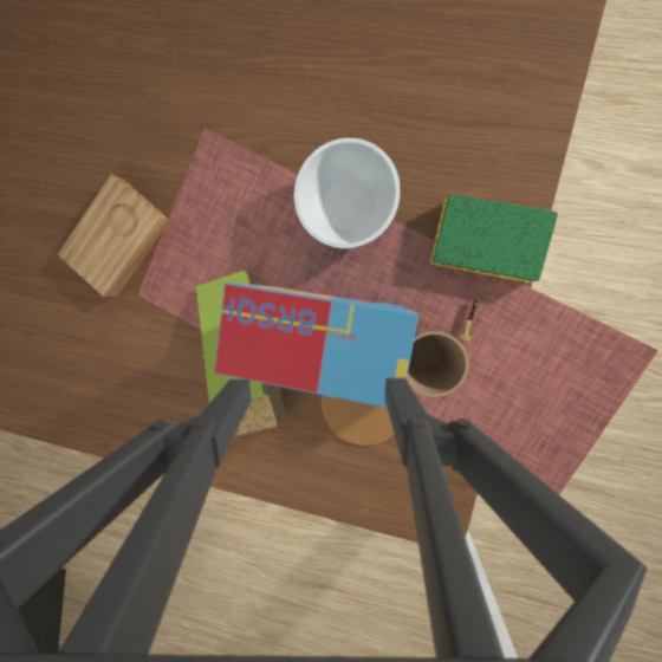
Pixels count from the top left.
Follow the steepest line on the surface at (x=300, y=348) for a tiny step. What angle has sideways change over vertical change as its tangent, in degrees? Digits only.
90
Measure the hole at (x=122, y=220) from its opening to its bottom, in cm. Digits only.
0.4
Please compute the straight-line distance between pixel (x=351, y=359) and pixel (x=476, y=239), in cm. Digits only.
20.3
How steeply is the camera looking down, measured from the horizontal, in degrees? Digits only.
80
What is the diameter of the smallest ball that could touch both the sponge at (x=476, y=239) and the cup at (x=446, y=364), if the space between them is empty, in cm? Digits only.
6.6
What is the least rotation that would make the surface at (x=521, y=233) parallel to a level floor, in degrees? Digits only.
0
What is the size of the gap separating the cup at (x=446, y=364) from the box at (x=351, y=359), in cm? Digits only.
0.4
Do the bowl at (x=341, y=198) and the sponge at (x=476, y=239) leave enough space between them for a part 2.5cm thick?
yes
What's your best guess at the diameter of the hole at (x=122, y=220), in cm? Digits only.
3.6
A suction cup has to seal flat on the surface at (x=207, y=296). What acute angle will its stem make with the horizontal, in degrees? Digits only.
70
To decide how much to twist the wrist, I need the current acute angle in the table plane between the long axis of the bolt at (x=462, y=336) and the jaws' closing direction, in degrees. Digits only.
73
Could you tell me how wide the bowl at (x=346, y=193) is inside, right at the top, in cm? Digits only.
9.1
